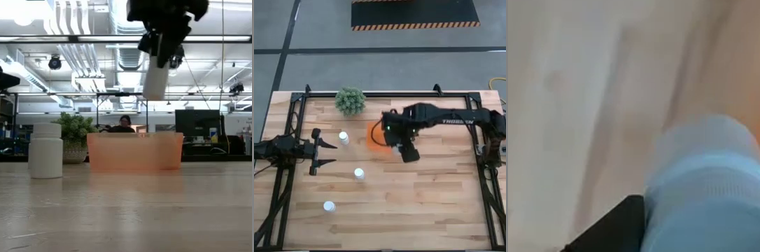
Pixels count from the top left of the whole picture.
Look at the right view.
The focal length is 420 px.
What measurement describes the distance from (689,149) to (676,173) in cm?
1.2

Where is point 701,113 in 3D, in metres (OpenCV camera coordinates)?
(0.045, -0.008, 0.272)

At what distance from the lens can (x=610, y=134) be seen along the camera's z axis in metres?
0.28

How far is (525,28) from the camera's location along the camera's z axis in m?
0.28

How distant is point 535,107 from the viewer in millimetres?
284

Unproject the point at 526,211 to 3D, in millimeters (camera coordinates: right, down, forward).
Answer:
(-72, 59, 290)

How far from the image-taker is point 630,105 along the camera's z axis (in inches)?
10.89

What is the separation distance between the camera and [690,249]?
0.297ft

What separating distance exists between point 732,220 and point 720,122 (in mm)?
59

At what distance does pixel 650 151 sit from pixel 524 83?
94mm

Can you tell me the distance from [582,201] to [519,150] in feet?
0.18

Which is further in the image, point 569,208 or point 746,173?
point 569,208

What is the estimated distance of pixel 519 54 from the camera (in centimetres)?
28.2

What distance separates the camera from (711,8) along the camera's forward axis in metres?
0.27

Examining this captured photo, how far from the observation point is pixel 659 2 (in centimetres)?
26.9

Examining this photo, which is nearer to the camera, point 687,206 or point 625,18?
point 687,206

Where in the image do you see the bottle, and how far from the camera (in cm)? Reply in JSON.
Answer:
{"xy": [717, 237], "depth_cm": 9.0}
